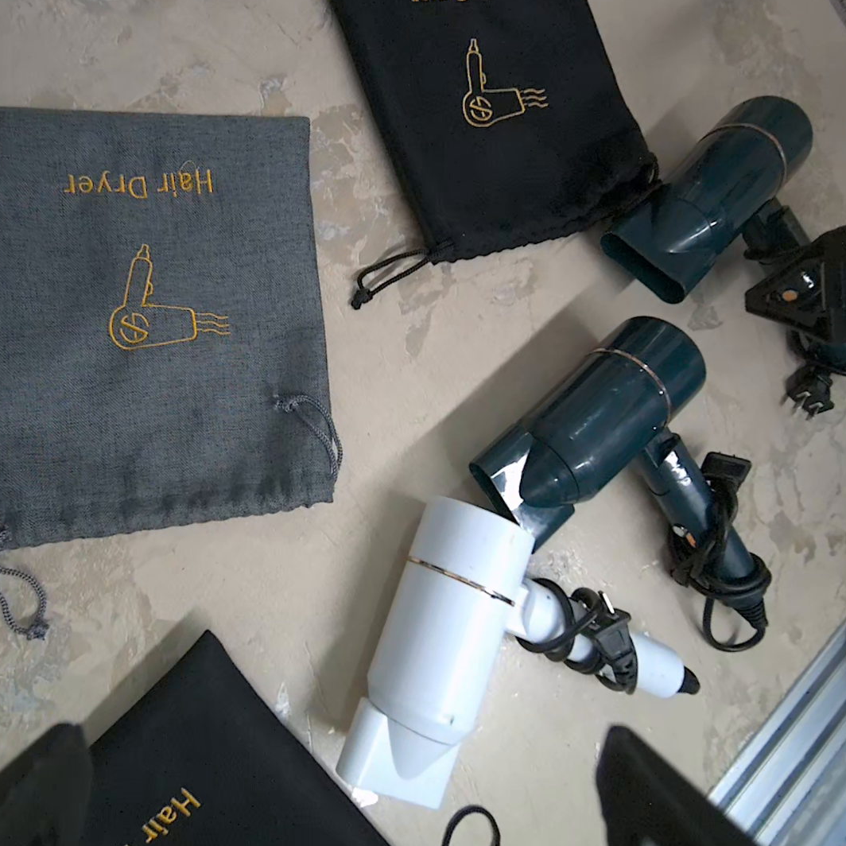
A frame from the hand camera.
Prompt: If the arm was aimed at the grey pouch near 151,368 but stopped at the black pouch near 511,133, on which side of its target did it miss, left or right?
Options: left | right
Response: right

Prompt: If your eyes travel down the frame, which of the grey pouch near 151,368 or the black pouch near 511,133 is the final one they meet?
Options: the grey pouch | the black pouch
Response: the grey pouch

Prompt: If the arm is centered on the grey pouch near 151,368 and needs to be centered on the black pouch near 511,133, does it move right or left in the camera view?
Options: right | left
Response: right

